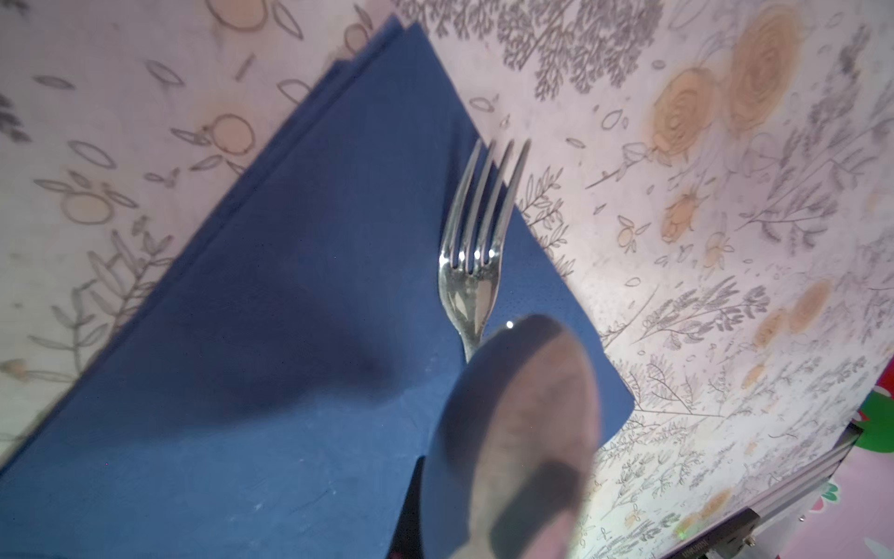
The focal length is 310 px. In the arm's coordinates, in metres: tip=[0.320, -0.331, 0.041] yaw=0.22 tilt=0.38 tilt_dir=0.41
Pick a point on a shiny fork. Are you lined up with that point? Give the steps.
Shiny fork: at (467, 269)
Spot straight below the gripper: (406, 413)
Error right in the image ~ 0.022 m
Error up in the image ~ 0.051 m
Image right, in the arm's axes = (cos(yaw), sin(yaw)) = (cos(0.22), sin(0.22)) = (0.976, 0.218)
Image up, in the arm's axes = (-sin(yaw), cos(yaw)) = (-0.218, 0.976)
Move = error right * image right + error up * image up = 0.022 * (0.976, 0.218) + 0.051 * (-0.218, 0.976) = (0.010, 0.055) m
Target = tip + move = (0.320, -0.331) + (0.010, 0.055) = (0.330, -0.276) m
Distance to move = sqrt(0.010**2 + 0.055**2) = 0.056 m
Lined up (within 0.02 m)? 0.056 >= 0.02, so no
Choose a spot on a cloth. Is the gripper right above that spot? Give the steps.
Cloth: at (237, 435)
Spot straight below the gripper: (406, 413)
Error right in the image ~ -0.054 m
Error up in the image ~ 0.008 m, ignoring height (the point only appears below the landing spot because of the viewpoint)
Image right, in the arm's axes = (cos(yaw), sin(yaw)) = (cos(0.22), sin(0.22)) = (0.976, 0.218)
Image up, in the arm's axes = (-sin(yaw), cos(yaw)) = (-0.218, 0.976)
Move = error right * image right + error up * image up = -0.054 * (0.976, 0.218) + 0.008 * (-0.218, 0.976) = (-0.054, -0.004) m
Target = tip + move = (0.320, -0.331) + (-0.054, -0.004) = (0.266, -0.335) m
Distance to move = sqrt((-0.054)**2 + (-0.004)**2) = 0.054 m
Lined up (within 0.02 m)? 0.054 >= 0.02, so no
